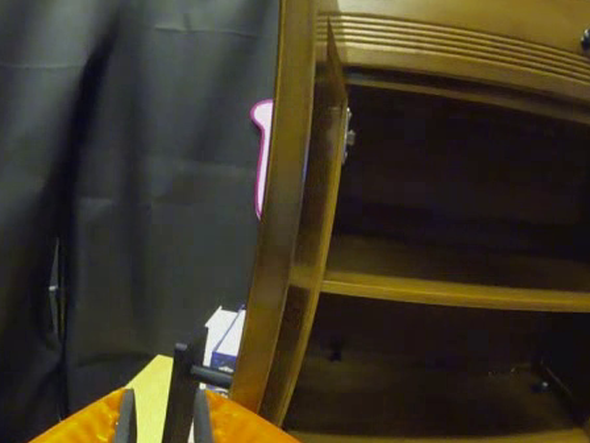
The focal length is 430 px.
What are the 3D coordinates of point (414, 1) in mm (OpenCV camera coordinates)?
(133, -233, 351)

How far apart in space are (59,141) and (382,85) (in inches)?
16.67

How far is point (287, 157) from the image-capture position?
5.84 inches

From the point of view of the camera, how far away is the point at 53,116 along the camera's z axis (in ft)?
1.561

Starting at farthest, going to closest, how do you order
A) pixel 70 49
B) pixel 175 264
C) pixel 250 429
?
pixel 175 264 > pixel 70 49 > pixel 250 429

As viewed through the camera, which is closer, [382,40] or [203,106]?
[382,40]

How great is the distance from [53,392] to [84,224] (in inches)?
15.57

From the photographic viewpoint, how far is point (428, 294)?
41.0 centimetres

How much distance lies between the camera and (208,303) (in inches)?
32.35

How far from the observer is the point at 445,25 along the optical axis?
1.154ft

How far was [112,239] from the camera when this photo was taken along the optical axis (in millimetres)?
689

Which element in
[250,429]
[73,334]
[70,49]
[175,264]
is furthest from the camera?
[175,264]

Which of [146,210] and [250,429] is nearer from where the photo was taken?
[250,429]

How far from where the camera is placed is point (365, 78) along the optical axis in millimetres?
371

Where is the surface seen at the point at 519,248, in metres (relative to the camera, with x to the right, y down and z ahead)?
(0.425, 0.060, 0.705)

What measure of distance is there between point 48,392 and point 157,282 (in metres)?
0.336

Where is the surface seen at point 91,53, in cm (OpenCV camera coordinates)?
(-29.1, -28.9, 52.8)

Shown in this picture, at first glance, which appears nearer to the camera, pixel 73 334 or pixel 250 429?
pixel 250 429

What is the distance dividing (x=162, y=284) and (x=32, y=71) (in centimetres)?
51.8

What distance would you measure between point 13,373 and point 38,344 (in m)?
0.079

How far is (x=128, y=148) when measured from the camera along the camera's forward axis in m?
0.682

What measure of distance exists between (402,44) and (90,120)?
0.503 m

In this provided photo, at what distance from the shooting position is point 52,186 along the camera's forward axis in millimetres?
510
